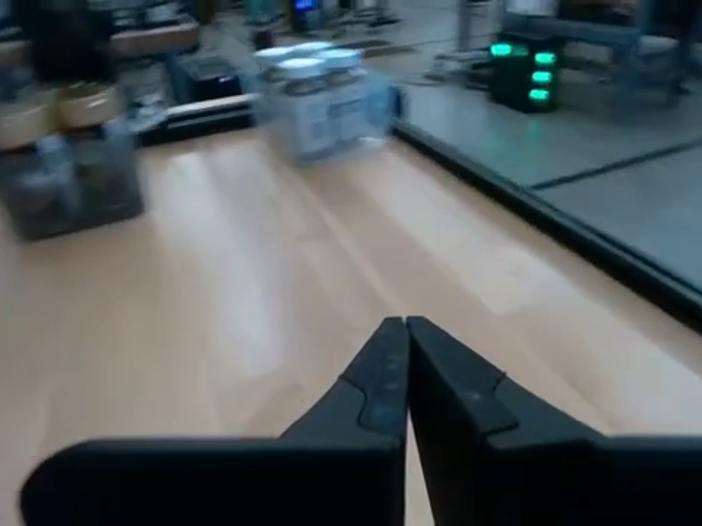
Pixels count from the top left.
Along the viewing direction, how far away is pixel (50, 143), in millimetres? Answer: About 422 millimetres
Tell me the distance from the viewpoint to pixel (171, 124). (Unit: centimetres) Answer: About 67.4 centimetres
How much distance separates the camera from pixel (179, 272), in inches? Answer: About 15.3 inches
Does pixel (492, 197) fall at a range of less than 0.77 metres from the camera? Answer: Yes
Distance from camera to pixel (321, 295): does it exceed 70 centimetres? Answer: No
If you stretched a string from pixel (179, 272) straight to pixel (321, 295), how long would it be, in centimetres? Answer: About 12.6 centimetres
